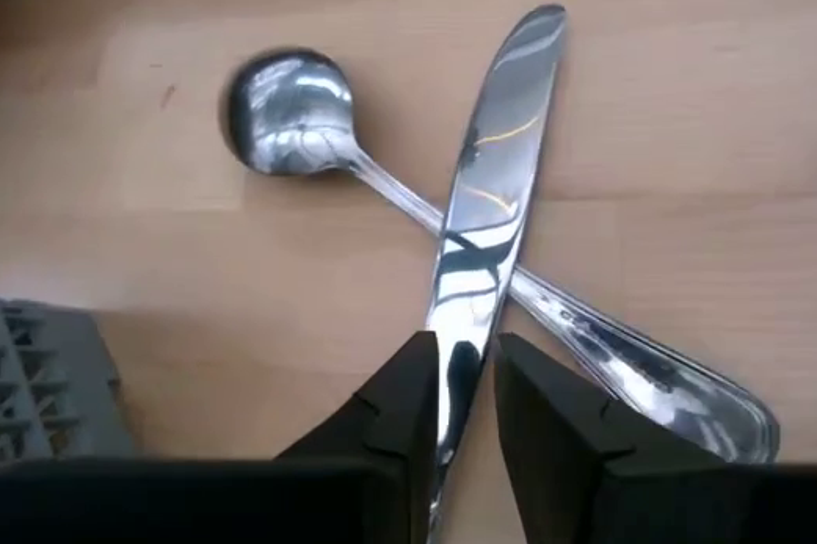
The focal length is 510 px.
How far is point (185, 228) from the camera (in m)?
0.161
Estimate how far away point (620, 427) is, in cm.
6.3
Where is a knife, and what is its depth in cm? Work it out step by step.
Pixel: (497, 159)
Opposite edges: (437, 261), (510, 280)
Apparent span = √((510 − 437)² + (280 − 261)²) = 75 px
Physical span ≈ 1.9 cm
Distance = focal length × physical span / apparent span = 510 × 1.9 / 75 = 12.9 cm
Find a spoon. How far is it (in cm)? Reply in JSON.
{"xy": [289, 97], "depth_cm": 15.1}
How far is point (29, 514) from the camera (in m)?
0.034
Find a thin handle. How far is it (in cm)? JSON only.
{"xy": [693, 402], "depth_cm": 11.2}
